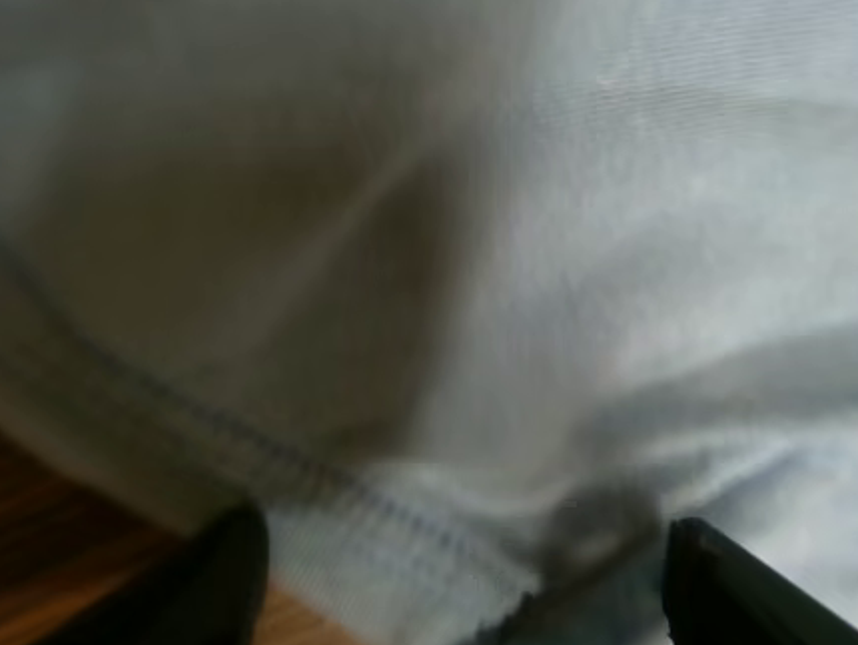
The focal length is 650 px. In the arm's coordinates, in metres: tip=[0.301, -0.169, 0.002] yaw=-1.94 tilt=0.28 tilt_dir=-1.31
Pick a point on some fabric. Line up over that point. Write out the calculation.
Fabric: at (505, 254)
Going straight down, the gripper lands at: (452, 506)
Gap right in the picture: about 0.008 m
Gap up in the picture: about 0.041 m
Picture right, in the arm's axes = (cos(yaw), sin(yaw)) = (cos(-1.94), sin(-1.94)) = (-0.361, -0.933)
Picture up, in the arm's axes = (-sin(yaw), cos(yaw)) = (0.933, -0.361)
Move = gap right * picture right + gap up * picture up = 0.008 * (-0.361, -0.933) + 0.041 * (0.933, -0.361) = (0.035, -0.022) m
Target = tip + move = (0.301, -0.169) + (0.035, -0.022) = (0.336, -0.191) m
Distance to move = sqrt(0.035^2 + (-0.022)^2) = 0.041 m
Lined up to begin with (within 0.02 m)? 0.041 >= 0.02, so no
